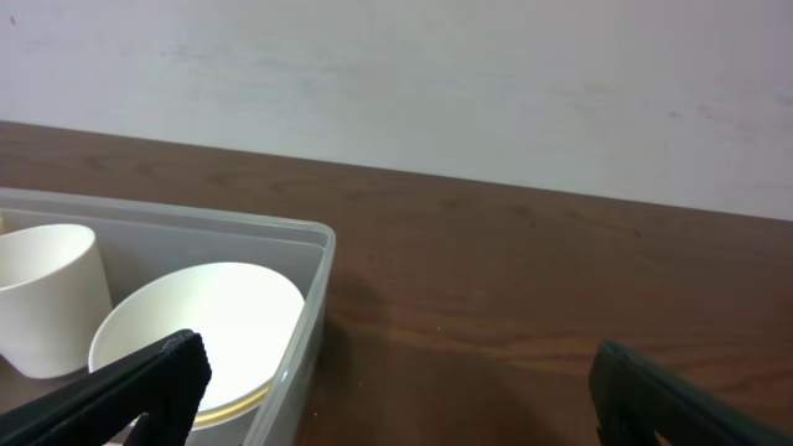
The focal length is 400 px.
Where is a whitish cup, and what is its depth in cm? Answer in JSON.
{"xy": [53, 283], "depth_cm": 23.3}
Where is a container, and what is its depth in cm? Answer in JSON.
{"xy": [161, 239], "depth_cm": 29.7}
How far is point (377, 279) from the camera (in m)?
0.394
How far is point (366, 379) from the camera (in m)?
0.293
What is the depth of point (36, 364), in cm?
25.9
